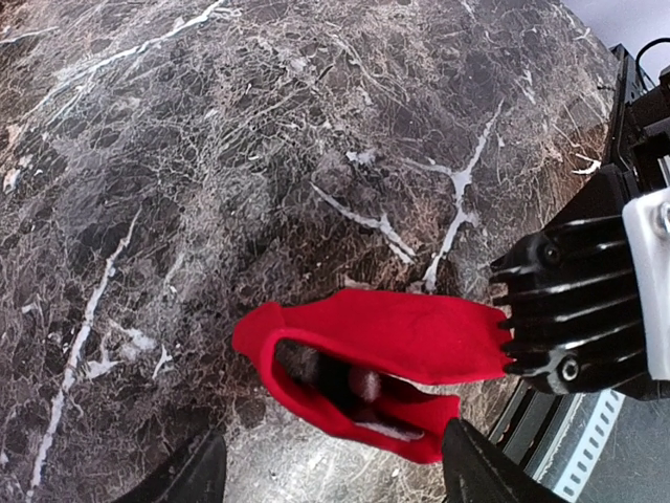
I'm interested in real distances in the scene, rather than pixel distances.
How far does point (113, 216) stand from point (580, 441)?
1.148 ft

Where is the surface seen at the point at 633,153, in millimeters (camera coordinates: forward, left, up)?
(278, -331, 107)

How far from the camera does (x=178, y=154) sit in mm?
187

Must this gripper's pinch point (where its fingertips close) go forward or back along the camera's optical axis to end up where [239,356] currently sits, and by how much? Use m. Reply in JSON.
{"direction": "forward", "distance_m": 0.081}

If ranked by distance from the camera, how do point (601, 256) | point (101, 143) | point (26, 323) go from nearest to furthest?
point (601, 256), point (26, 323), point (101, 143)

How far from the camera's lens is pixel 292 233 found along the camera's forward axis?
19.1 cm

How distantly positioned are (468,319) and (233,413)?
0.124 meters

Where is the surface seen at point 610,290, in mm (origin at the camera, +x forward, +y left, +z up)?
(51, -52, -7)

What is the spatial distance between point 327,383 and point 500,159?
0.195m

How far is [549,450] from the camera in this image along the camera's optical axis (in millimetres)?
193

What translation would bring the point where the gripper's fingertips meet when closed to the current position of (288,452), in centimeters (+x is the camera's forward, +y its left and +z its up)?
(7.5, 2.2, -5.1)

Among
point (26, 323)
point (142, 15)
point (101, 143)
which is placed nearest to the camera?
point (26, 323)

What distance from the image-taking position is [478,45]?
0.868ft

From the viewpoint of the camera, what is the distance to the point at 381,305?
6.47 inches

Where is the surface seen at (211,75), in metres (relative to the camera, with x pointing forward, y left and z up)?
(0.202, 0.073, 0.112)

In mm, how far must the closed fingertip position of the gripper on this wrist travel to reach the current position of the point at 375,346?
53

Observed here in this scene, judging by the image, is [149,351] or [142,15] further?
[142,15]

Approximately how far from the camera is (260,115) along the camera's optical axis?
0.664 feet

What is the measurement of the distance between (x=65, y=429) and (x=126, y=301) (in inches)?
3.21

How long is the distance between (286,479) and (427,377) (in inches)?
3.92

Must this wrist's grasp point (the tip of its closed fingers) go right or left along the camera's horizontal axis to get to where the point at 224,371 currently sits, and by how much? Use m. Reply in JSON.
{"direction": "left", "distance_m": 0.053}

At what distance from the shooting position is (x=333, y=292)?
188mm

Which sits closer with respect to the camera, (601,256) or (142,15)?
(601,256)

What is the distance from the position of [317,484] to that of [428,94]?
10.18 inches

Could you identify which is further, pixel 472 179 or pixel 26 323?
pixel 472 179

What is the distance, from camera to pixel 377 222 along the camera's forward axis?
0.666 feet

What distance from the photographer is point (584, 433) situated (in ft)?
0.661
